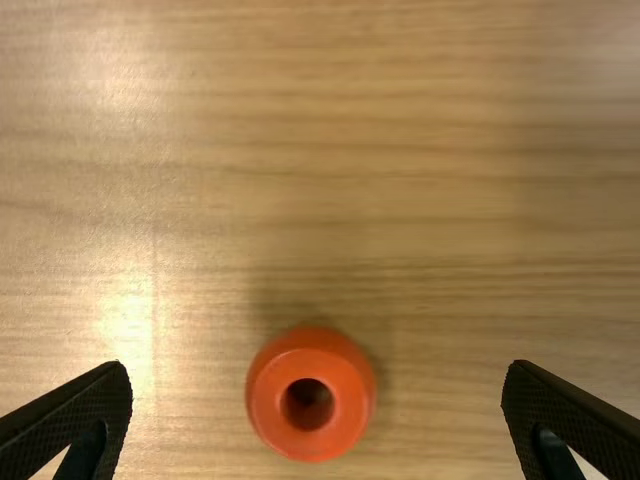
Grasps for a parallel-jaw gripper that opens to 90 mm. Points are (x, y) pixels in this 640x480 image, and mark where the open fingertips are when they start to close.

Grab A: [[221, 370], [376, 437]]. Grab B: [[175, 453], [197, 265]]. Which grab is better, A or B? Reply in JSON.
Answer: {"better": "A", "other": "misses"}

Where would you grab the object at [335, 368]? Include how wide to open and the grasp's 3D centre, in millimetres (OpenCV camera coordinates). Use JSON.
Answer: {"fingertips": [[221, 373], [405, 390]], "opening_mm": 65, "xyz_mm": [0, 49, 136]}

